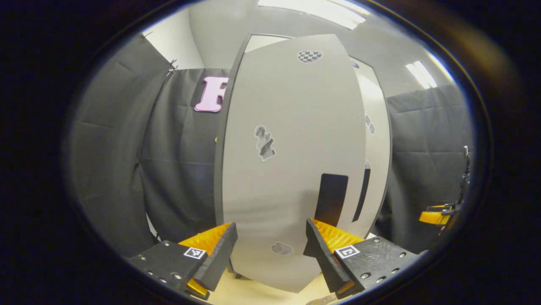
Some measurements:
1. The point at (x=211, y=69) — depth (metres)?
0.870 metres
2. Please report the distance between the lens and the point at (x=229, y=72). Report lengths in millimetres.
904 millimetres
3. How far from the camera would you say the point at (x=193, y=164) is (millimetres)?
731 millimetres
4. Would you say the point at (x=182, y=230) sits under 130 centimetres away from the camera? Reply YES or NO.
YES
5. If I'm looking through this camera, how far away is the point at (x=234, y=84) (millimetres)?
278 millimetres
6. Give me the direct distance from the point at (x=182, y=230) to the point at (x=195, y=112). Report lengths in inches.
36.7 inches
